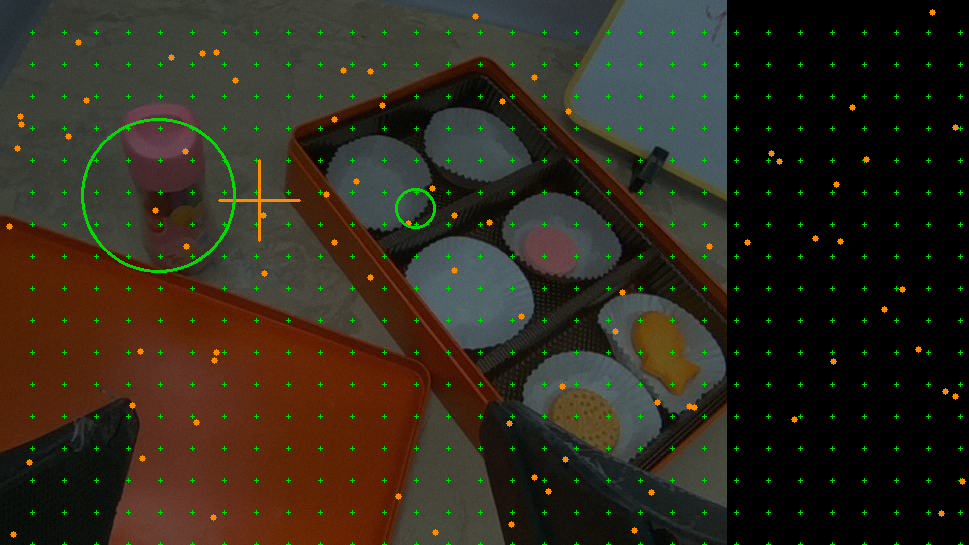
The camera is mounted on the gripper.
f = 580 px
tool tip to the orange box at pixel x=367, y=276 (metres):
0.256
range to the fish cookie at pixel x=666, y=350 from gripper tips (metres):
0.355
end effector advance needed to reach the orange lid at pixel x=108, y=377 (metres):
0.135
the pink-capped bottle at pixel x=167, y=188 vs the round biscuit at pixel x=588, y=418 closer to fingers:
pink-capped bottle
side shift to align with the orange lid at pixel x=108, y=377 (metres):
0.145 left
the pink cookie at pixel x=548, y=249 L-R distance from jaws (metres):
0.159 right
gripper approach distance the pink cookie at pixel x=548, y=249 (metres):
0.257
